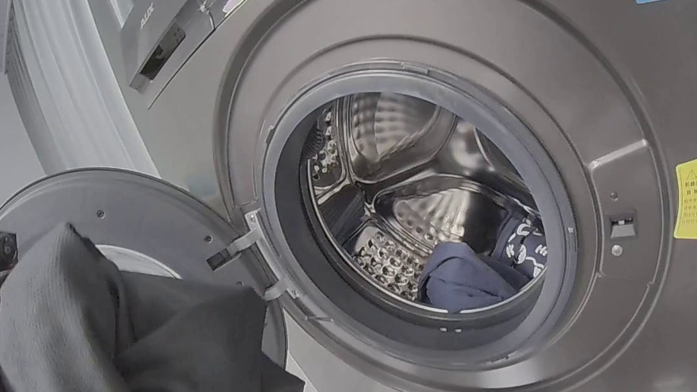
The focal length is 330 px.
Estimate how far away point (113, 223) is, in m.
0.306
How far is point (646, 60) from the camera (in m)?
0.145
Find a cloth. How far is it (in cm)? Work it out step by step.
Location: (458, 280)
Endpoints: (456, 311), (483, 256)
Size in pixels = sqrt((483 - 456)**2 + (311 - 256)**2) = 61 px
Physical size ~ 8.0 cm
Depth = focal length * physical size / size in pixels = 330 * 8.0 / 61 = 43.3 cm
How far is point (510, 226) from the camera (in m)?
0.556
